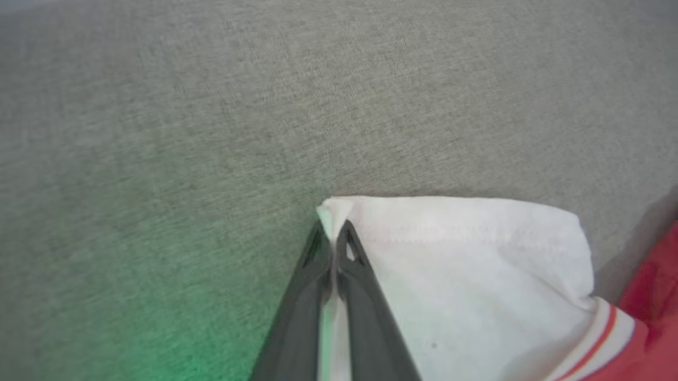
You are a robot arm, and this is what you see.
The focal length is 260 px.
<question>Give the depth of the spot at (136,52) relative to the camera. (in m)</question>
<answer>The distance between the lens and the spot at (136,52) is 0.106 meters.</answer>
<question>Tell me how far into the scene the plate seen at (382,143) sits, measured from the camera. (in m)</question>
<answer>I don't see the plate anywhere in the frame.</answer>
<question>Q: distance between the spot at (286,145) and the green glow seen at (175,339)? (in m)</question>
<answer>The straight-line distance between the spot at (286,145) and the green glow seen at (175,339) is 0.088 meters.</answer>
